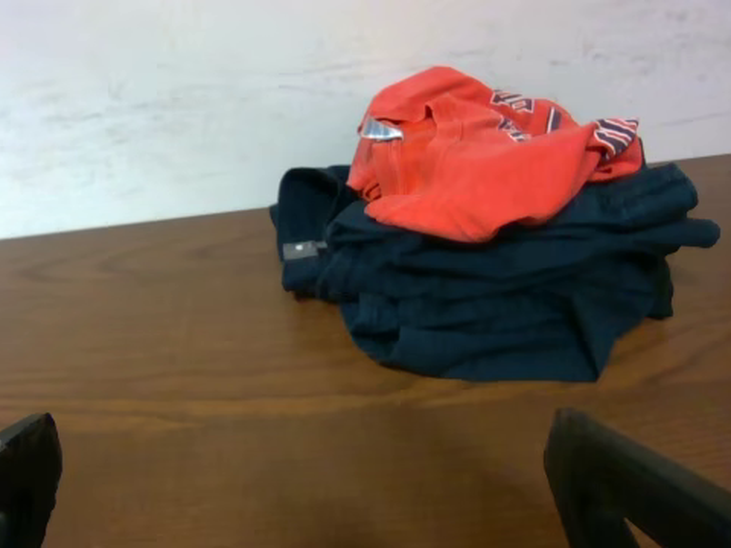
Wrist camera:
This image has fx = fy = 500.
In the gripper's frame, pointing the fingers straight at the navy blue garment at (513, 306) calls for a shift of 14.8 cm right and 9.3 cm down.
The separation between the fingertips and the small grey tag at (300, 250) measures 34.0 cm.
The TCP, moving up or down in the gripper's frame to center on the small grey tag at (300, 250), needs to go 9.1 cm down.
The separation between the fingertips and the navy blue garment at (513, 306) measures 29.0 cm.
